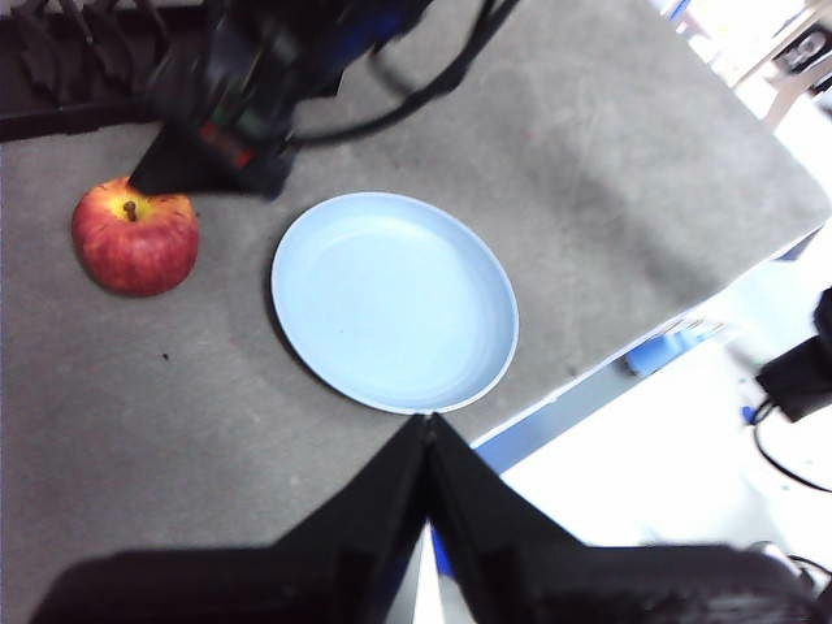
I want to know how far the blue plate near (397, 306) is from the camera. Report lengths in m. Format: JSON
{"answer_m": 0.466}
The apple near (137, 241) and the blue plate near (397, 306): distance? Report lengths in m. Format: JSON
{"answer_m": 0.189}
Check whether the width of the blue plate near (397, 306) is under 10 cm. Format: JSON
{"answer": false}
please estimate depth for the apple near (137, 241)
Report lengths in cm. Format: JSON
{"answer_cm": 36.6}
